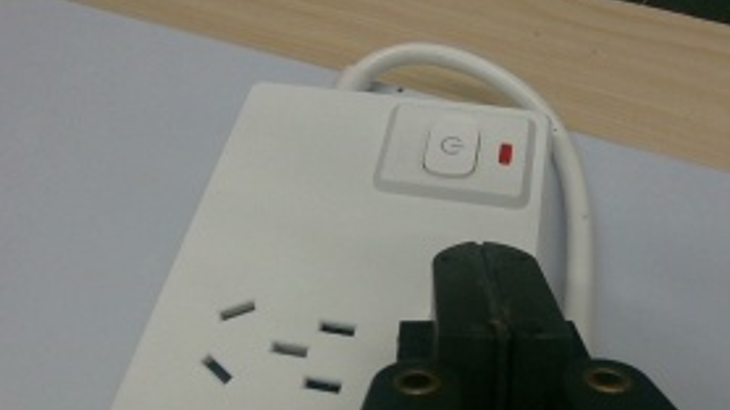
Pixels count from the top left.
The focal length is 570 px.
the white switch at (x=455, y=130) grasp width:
13 mm
